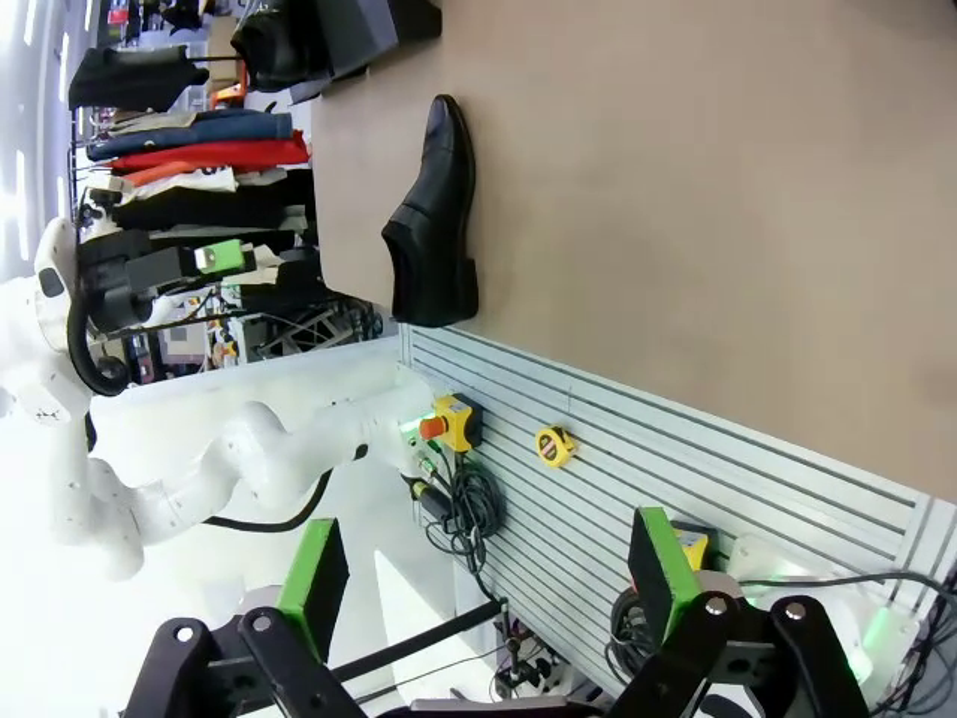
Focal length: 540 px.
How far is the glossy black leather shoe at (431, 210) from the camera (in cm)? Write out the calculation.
Real size ~ 8.5 cm
Edges: (393, 212), (468, 210)
Apparent size = sqrt((468 - 393)**2 + (212 - 210)**2) = 75 px
Depth = focal length * real size / apparent size = 540 * 8.5 / 75 = 61.2 cm
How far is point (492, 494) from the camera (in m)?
0.97
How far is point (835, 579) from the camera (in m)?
0.43
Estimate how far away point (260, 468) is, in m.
0.87
